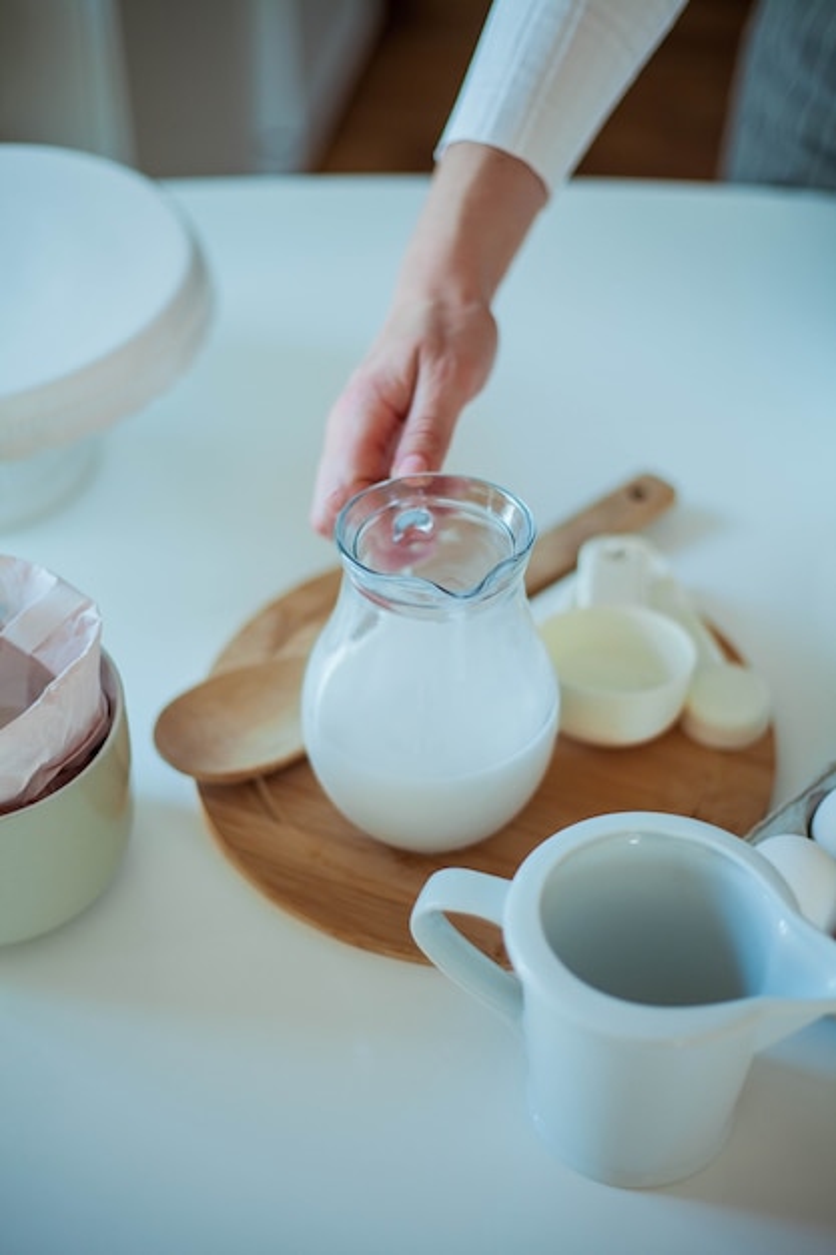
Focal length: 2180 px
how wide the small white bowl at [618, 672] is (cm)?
7.4cm.
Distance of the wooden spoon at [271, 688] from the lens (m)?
1.065m.
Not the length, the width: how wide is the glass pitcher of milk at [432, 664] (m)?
0.105m.
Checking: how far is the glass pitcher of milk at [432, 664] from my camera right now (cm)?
94.2cm.
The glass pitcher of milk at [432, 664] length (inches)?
6.4in.
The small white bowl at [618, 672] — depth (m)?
1.067m.
